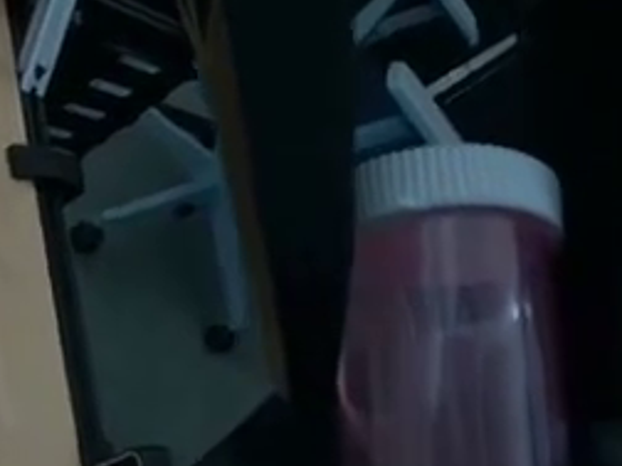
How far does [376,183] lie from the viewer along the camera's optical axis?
0.081m

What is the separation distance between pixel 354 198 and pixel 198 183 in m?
1.955

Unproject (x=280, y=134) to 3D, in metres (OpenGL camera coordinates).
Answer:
(-0.003, 0.009, -0.074)

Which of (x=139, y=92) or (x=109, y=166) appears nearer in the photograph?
(x=139, y=92)

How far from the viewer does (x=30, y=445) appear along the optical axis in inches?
19.47

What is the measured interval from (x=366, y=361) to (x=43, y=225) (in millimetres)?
541

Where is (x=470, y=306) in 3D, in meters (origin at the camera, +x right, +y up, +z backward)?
(0.015, -0.007, -0.076)

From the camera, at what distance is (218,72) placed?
0.080 meters

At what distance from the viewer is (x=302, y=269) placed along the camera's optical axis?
0.075 meters

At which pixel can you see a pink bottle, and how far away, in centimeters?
[450,410], 7.3 centimeters

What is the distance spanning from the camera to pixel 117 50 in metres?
0.776

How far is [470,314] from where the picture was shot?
7.6cm

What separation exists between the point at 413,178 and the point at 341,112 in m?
0.011

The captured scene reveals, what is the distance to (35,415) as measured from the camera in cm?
50.7

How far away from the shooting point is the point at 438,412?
0.241ft

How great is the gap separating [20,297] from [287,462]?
1.657ft

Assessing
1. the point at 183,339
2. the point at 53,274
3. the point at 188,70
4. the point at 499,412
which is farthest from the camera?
the point at 183,339

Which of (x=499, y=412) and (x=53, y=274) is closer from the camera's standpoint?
(x=499, y=412)
